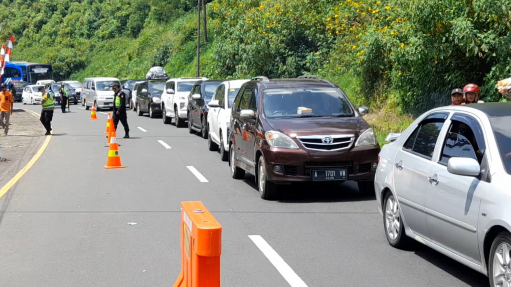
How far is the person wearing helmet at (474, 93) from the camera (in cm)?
1005.5
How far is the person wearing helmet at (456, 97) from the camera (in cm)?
1022.7
